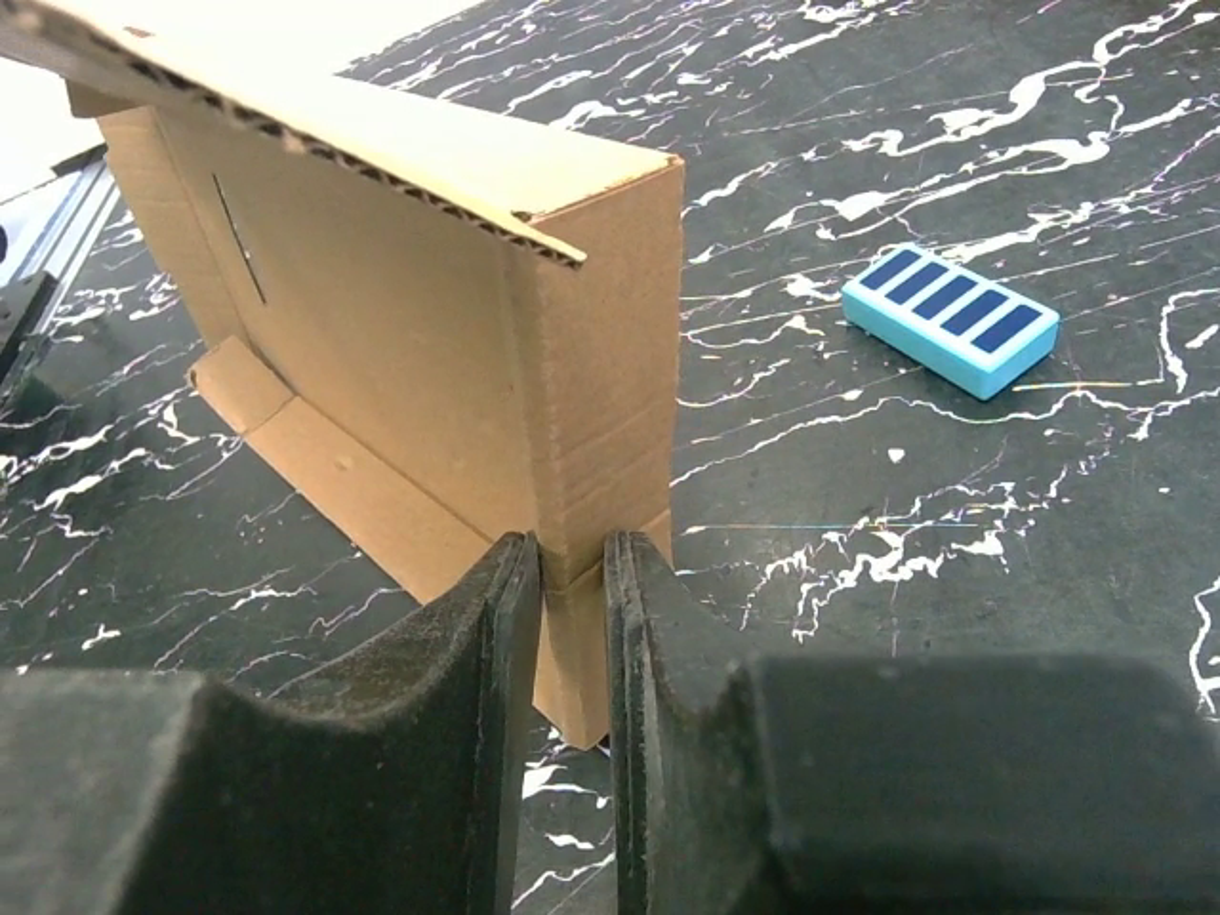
Is there a small blue striped block in this image? Reply YES or NO. YES.
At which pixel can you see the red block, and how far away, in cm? No red block in view, so I can't say.
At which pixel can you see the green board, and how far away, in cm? This photo doesn't show any green board.
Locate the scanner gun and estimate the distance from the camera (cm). I don't see the scanner gun anywhere in the frame.
